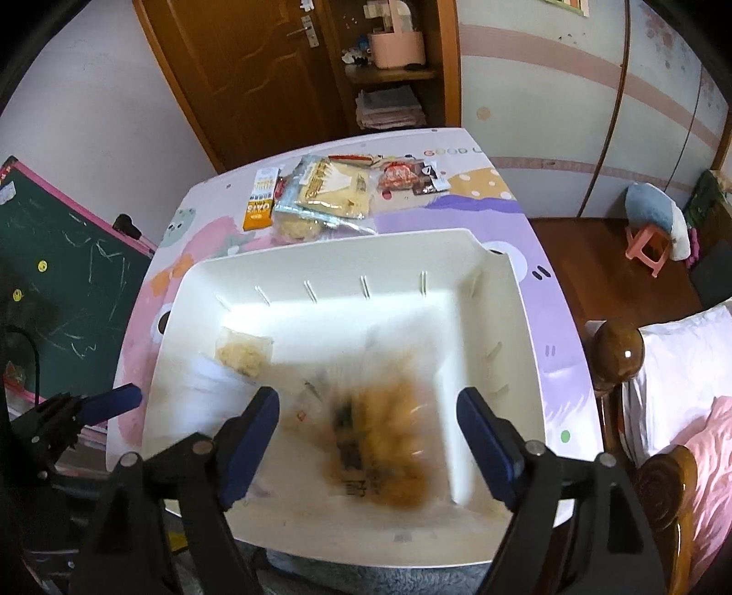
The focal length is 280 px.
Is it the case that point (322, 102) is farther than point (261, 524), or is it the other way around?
point (322, 102)

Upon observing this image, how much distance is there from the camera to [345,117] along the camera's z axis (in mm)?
1234

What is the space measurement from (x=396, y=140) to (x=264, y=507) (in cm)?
59.9

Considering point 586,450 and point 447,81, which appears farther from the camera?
point 447,81

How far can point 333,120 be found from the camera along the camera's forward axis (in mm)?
1246

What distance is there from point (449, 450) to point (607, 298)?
1.242 m

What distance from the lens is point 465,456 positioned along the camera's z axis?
0.686ft

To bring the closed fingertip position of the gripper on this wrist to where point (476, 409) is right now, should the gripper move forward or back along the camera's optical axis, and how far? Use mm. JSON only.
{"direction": "back", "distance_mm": 35}

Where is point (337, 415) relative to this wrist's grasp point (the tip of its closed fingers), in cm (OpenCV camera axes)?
(-2.8, 5.6, 11.5)

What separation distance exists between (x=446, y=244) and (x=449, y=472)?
0.643 ft

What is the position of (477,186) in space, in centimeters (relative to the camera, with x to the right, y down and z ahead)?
(16.6, -19.3, 36.3)

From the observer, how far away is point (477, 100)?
26.11 inches

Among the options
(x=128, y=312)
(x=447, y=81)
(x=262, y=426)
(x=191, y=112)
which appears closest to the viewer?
(x=262, y=426)

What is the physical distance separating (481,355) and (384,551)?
0.609ft

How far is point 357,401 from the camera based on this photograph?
0.248 metres

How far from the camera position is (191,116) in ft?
3.373

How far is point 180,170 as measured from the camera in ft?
3.500

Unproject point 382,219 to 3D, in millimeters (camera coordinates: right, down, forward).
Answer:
(21, -127, 356)

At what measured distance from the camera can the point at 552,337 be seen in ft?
0.793

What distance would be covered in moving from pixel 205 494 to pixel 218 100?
1708 millimetres

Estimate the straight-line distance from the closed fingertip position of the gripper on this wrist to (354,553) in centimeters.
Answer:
11.5

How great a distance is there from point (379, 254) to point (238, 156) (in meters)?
1.639

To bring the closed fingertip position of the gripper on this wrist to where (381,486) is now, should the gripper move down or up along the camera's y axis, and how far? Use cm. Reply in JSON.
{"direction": "down", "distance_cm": 10.9}

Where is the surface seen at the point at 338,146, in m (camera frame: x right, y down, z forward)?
(-0.057, -0.336, 0.483)

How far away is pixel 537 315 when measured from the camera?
0.256 m

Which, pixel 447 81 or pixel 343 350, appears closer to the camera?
pixel 343 350

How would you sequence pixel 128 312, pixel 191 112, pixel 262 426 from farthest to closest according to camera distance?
pixel 191 112 > pixel 128 312 > pixel 262 426
